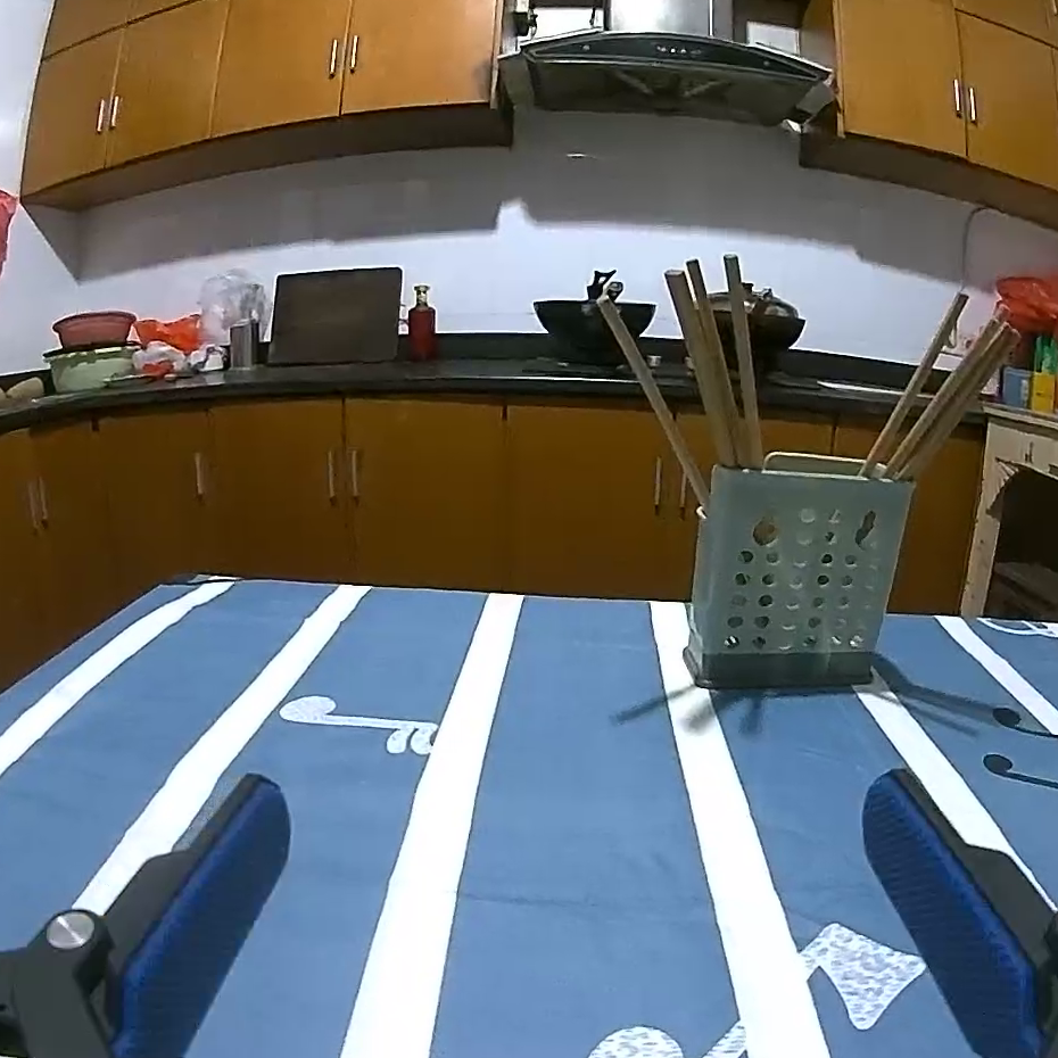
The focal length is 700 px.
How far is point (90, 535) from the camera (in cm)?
157.1
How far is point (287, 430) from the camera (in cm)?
155.3
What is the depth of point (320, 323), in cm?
195.1
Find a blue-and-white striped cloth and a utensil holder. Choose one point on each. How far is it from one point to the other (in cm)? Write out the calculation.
Blue-and-white striped cloth: pixel (578, 1019), depth ≈ 20.6 cm
Utensil holder: pixel (799, 542), depth ≈ 41.6 cm
Offset in the image plane ≈ 22.2 cm
Depth offset = 41.6 - 20.6 = 21.0 cm
Total distance = √(offset in the image plane² + depth offset²) = √(22.2² + 21.0²) = 30.6 cm
